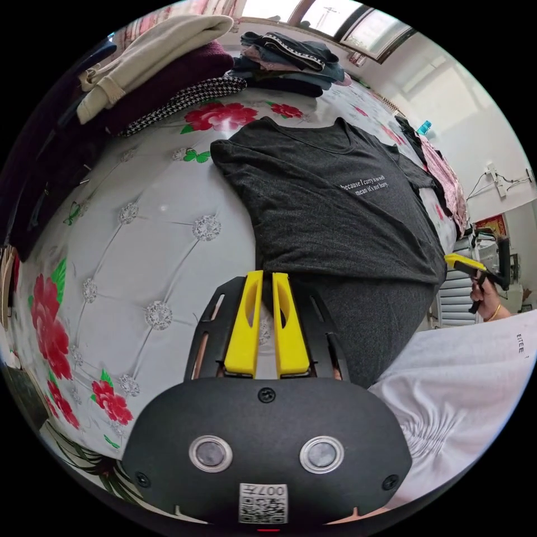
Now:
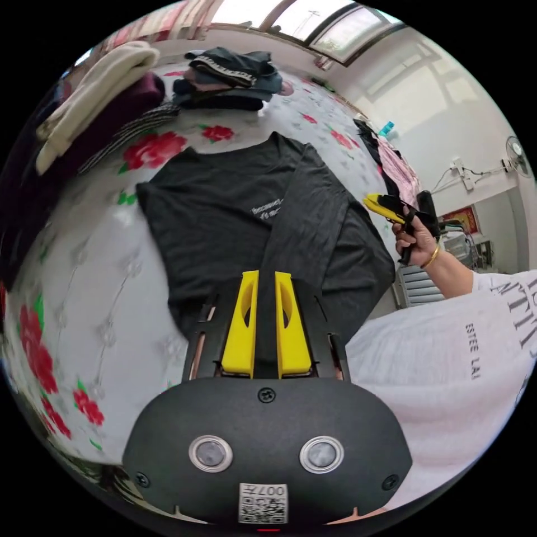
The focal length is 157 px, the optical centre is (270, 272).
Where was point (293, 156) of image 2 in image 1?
[361, 143]
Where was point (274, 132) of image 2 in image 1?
[340, 118]
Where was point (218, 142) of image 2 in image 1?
[291, 119]
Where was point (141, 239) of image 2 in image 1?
[218, 198]
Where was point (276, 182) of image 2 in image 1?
[354, 164]
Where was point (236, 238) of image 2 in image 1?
[330, 211]
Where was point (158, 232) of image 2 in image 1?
[247, 190]
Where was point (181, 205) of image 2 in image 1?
[269, 168]
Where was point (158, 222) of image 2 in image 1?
[246, 179]
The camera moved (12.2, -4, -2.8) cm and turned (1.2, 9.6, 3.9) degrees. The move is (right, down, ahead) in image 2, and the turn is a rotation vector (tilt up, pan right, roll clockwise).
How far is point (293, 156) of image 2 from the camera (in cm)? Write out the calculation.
Same point in image 1: (361, 143)
Lens distortion: too large to triangulate
Depth ≈ 41.7 cm
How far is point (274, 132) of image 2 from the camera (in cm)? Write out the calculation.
Same point in image 1: (340, 118)
Lens distortion: too large to triangulate
Depth ≈ 40.4 cm
